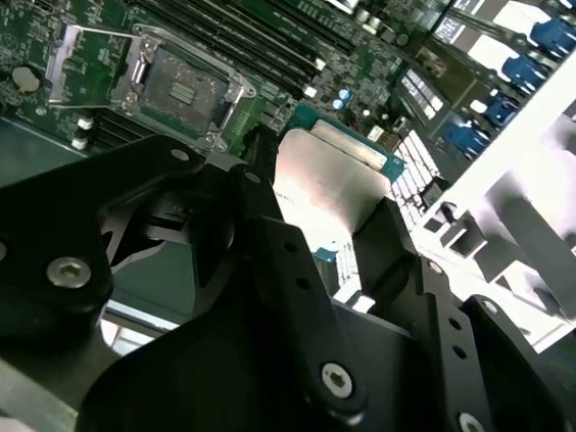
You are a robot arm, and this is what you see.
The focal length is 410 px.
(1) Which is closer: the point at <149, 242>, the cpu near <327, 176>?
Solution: point at <149, 242>
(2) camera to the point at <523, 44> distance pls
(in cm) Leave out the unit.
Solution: 19.9
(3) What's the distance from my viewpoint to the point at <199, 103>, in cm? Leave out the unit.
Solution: 33.1
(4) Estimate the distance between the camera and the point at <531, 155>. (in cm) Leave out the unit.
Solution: 36.5
